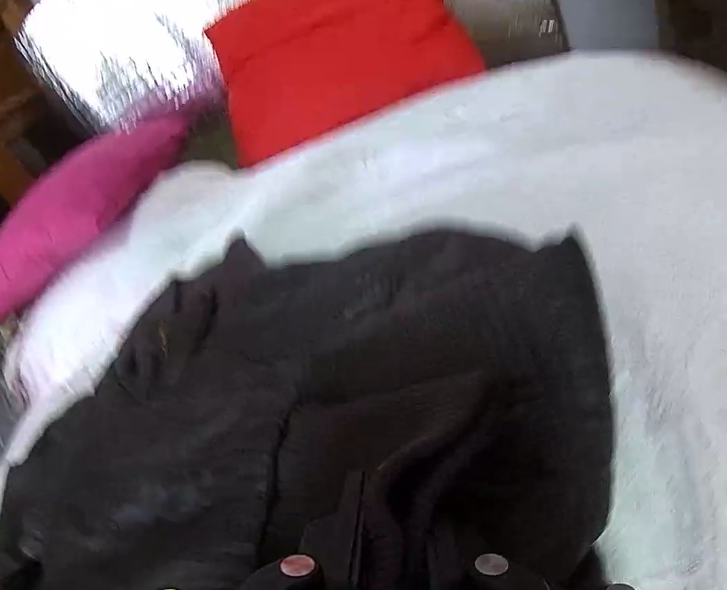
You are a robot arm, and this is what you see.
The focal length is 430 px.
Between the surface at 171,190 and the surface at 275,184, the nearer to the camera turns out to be the surface at 275,184.
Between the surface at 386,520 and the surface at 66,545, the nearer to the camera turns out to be the surface at 386,520.
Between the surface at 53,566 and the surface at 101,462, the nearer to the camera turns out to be the surface at 53,566.
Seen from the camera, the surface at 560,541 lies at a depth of 9.4 centimeters.
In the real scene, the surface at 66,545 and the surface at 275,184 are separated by 39.5 centimeters, point to point.
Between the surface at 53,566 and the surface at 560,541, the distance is 27.9 centimeters.
